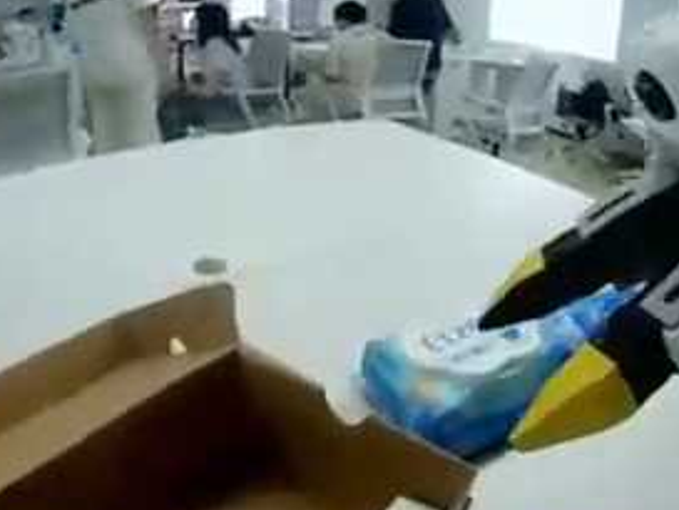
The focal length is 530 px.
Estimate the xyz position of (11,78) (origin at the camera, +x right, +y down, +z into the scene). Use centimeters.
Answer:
(-108.2, -63.2, 146.3)

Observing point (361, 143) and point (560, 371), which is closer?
point (560, 371)

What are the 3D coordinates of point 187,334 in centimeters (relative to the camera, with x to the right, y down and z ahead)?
(-10.0, 5.2, 33.7)

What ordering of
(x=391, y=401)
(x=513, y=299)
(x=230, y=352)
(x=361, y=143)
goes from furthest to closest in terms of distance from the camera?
(x=361, y=143) > (x=391, y=401) > (x=230, y=352) > (x=513, y=299)

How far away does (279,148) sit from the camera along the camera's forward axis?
103.1 cm

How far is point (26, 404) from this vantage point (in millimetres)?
325

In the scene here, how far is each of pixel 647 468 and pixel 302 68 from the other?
349.8 centimetres

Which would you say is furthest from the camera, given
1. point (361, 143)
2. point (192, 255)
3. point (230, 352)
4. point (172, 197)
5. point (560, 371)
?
point (361, 143)

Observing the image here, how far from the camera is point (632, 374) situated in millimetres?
154

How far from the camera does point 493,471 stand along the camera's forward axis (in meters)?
0.326

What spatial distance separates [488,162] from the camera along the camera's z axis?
3.379 feet

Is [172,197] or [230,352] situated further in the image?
[172,197]

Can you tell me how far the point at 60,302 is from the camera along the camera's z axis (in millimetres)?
489

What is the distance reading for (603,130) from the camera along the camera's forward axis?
4.237 metres

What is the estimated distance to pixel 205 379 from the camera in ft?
0.908

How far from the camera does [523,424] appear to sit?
0.172 m

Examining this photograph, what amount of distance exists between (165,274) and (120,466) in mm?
329

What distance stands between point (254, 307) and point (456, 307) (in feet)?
0.650

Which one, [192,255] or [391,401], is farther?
[192,255]

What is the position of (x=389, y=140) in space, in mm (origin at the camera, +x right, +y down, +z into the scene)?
(110, -252, 1142)

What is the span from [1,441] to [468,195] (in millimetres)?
729

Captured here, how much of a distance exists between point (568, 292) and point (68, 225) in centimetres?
65.2

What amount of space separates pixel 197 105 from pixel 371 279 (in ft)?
8.944
